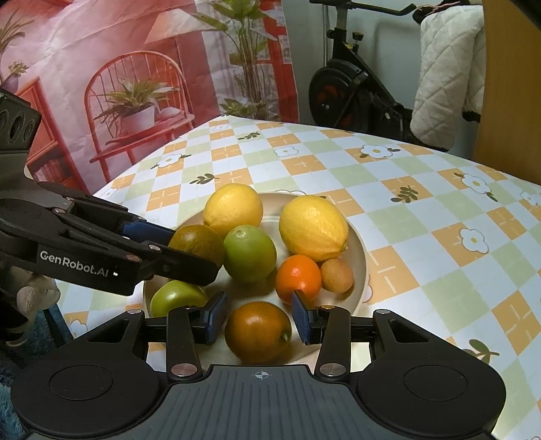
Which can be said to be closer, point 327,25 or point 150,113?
point 150,113

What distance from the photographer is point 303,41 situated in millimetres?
1185

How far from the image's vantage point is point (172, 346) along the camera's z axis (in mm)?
68

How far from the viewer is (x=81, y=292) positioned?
252 mm

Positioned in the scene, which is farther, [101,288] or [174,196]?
[174,196]

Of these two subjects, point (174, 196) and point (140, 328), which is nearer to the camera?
point (140, 328)

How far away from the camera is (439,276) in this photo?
0.19 metres

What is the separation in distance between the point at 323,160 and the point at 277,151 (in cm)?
8.7

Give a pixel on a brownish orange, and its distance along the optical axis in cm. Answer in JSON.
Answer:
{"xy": [258, 333], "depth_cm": 12.8}

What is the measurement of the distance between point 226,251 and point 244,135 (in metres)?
0.38

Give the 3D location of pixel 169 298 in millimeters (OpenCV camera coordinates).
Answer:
(-59, 40, 155)

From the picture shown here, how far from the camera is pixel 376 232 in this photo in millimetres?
249

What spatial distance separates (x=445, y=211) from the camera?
0.25 m

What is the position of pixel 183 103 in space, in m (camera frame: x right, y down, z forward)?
(-0.314, -0.539, 0.887)

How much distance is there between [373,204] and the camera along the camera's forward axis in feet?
0.92

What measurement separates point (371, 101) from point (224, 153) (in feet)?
3.14

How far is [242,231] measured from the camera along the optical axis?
20.0 cm

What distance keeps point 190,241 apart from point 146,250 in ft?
0.17
